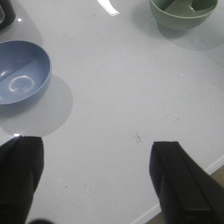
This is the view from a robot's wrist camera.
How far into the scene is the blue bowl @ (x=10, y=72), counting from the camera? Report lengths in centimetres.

approximately 42.0 centimeters

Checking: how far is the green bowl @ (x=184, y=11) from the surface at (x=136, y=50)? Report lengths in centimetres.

approximately 15.7 centimeters

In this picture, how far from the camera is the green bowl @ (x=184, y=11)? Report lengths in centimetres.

approximately 51.8 centimeters

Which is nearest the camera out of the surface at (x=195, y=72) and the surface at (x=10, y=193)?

the surface at (x=10, y=193)

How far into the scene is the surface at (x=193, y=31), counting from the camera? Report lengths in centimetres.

approximately 49.4 centimeters

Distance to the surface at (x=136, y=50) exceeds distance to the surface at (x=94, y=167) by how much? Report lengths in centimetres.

approximately 11.7 centimeters

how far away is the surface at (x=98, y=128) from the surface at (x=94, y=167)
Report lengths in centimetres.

approximately 6.4 centimeters

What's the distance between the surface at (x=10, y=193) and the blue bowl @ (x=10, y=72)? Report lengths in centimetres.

approximately 39.2 centimeters

